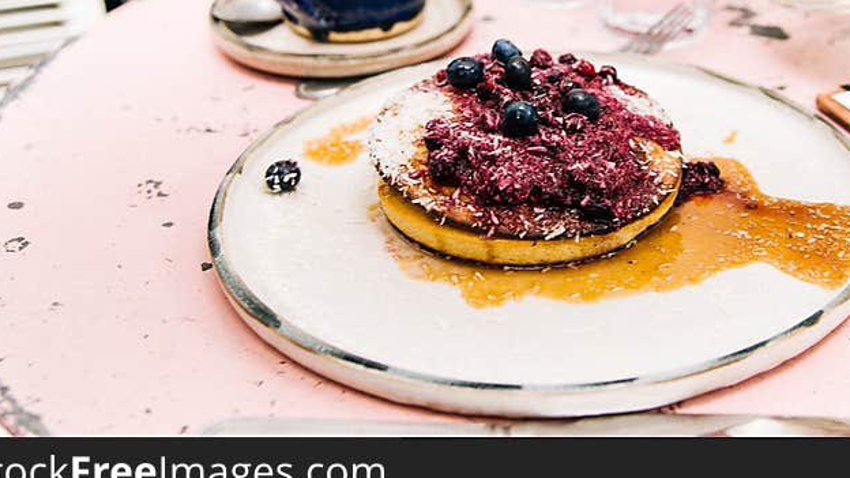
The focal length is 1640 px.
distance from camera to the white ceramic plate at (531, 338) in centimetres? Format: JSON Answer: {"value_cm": 61.6}
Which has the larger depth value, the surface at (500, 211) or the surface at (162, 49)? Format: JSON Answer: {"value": "surface at (162, 49)"}
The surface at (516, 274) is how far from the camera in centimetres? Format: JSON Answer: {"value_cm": 65.1}
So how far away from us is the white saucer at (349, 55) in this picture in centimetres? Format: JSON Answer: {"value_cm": 80.9}
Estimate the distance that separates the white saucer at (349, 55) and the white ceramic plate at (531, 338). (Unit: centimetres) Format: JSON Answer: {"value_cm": 24.1}
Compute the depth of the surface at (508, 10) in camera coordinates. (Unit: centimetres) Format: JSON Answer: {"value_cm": 90.0}
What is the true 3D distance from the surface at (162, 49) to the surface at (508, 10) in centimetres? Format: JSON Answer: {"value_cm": 18.7}
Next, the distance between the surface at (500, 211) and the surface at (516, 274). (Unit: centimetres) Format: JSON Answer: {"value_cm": 2.6}
